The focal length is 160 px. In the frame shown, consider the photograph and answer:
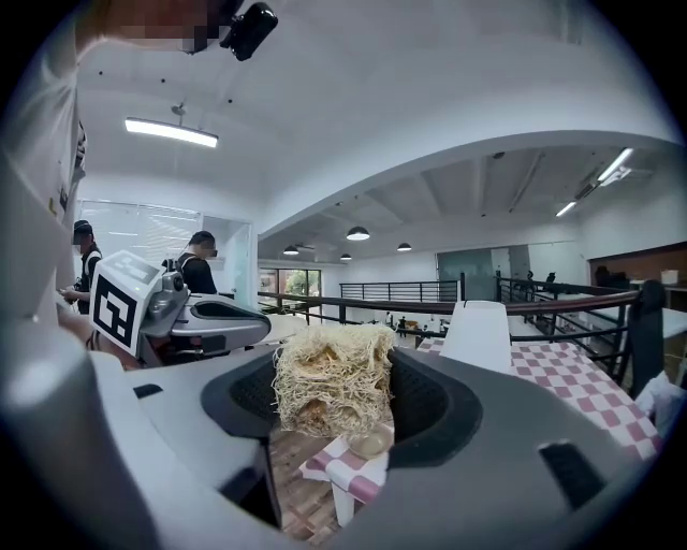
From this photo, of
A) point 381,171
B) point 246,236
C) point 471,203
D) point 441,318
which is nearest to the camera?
point 381,171

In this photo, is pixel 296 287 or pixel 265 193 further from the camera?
pixel 296 287

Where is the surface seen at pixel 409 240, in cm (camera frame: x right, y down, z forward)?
(291.6, -125.0, 652.6)

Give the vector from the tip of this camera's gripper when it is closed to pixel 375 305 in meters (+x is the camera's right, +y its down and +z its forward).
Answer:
(0.316, 0.273, 1.318)

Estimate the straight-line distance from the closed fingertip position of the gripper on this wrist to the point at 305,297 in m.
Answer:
2.10

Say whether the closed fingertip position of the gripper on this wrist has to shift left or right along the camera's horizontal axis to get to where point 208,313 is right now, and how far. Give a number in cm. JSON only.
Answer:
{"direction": "left", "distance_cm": 15.4}

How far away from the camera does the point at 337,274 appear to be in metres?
8.17

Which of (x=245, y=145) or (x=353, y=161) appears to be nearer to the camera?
(x=353, y=161)

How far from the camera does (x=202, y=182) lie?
2.18 meters

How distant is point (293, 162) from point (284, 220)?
1041 millimetres

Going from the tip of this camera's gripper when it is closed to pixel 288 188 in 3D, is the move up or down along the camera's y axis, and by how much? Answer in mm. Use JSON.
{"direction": "up", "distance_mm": 1389}

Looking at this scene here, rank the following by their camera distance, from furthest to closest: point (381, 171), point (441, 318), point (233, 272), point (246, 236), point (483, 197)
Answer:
point (441, 318)
point (483, 197)
point (233, 272)
point (246, 236)
point (381, 171)

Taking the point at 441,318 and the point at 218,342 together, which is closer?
the point at 218,342

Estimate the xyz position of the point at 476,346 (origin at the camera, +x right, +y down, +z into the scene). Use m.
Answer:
(0.341, 0.194, 0.316)

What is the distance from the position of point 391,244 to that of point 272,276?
538.0cm

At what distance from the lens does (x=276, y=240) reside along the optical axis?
5860mm

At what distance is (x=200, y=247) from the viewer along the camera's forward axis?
40.98 inches

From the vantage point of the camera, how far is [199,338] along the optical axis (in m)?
0.12

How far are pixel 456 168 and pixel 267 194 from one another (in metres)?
4.32

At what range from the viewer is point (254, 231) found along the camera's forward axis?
2.94 m

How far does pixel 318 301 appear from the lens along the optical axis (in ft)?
6.37

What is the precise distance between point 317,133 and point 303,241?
4.77 m

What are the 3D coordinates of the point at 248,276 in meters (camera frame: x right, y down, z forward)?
(-1.759, 0.136, 2.850)

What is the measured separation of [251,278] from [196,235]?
6.485 feet

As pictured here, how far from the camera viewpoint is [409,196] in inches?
172.62

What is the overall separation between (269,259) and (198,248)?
494.4 cm

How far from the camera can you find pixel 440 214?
5424 millimetres
